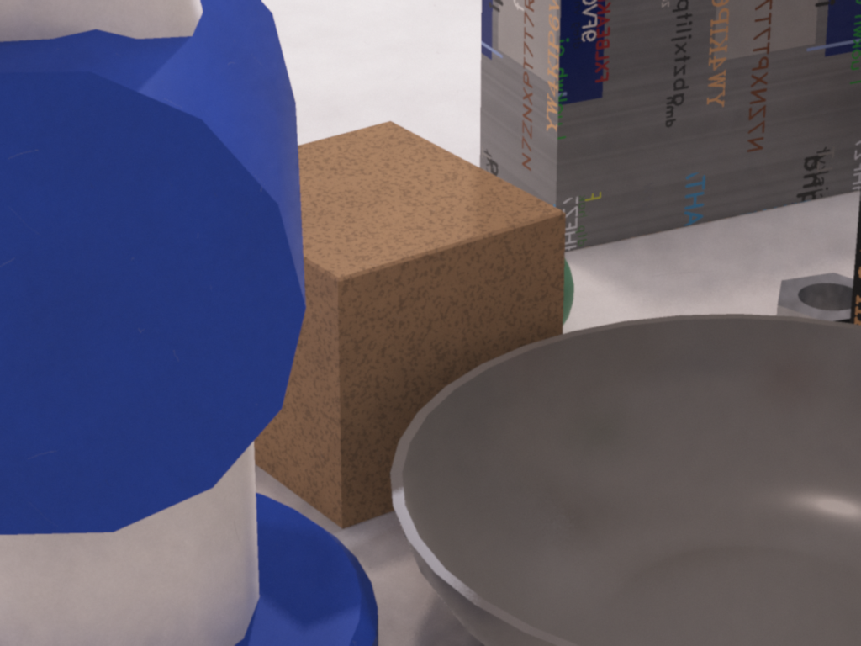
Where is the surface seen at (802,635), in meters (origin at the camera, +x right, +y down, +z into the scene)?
(0.096, 0.081, 0.670)

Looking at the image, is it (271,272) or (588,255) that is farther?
(588,255)

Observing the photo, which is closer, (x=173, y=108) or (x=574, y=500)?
(x=173, y=108)

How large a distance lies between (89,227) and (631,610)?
222 mm

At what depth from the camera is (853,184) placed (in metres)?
0.937

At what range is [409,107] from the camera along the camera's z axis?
1.015m

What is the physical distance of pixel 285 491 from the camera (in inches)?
29.34

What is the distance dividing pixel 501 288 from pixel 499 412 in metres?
0.037

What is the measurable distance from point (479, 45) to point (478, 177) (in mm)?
333

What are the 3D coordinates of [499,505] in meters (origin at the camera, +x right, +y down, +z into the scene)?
(0.018, 0.049, 0.700)

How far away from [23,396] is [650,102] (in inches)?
15.42

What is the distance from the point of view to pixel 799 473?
72.9cm

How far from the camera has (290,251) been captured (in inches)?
20.69

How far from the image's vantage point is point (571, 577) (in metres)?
0.694

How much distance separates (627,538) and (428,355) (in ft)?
0.245

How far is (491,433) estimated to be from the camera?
0.709 metres

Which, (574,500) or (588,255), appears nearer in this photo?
(574,500)

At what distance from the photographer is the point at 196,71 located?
533mm

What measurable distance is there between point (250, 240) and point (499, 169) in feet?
1.312

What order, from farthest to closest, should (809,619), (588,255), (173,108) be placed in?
(588,255), (809,619), (173,108)

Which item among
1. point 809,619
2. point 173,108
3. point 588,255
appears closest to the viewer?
point 173,108

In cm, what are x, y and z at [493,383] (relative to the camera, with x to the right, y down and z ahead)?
(1.7, 1.6, 71.3)

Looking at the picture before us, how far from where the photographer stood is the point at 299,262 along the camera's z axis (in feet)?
1.776
